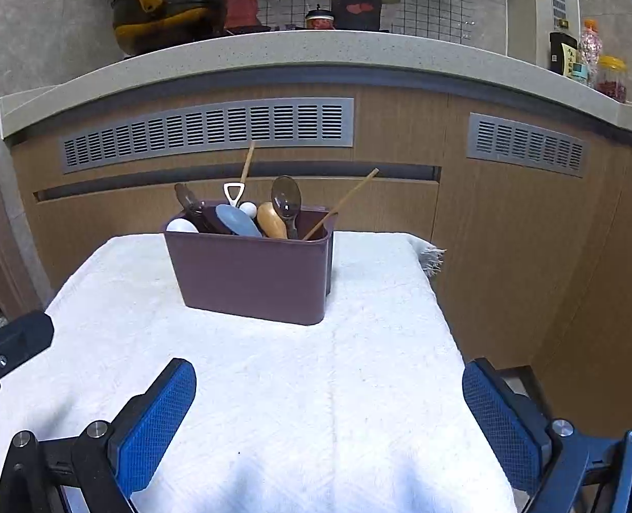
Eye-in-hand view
> Length of the straight line joining the wooden spoon at (273, 221) and the blue spoon at (238, 221)? A rough figure will do.
~4 cm
> Length of the straight line joining pixel (531, 217) and the holder at (253, 274)? A rough figure will do.
~54 cm
> Length of the straight line joining pixel (285, 96) and pixel (306, 425)? A rough figure will do.
~44 cm
> Length of the straight line joining pixel (337, 148) and pixel (540, 460)? A rough figure will do.
~49 cm
> Length of the straight line joining pixel (492, 130) and pixel (471, 343)? A rough figure will do.
~50 cm
> What depth does the camera see the holder at (253, 274) at? A rough figure will do.
~32 cm
